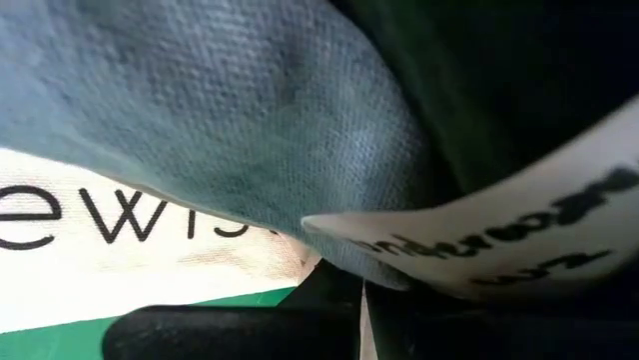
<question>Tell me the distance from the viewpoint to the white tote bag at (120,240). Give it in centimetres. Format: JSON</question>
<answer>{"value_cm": 10}</answer>
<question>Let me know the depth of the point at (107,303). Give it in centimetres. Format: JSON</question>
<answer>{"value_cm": 11}</answer>
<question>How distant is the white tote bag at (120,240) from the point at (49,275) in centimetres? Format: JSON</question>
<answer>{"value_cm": 2}</answer>
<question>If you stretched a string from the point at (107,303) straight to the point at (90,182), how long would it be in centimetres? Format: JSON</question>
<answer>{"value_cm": 5}</answer>
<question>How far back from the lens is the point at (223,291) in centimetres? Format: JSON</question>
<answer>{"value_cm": 12}</answer>
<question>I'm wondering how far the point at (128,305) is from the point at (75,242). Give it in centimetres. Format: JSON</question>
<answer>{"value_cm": 3}</answer>
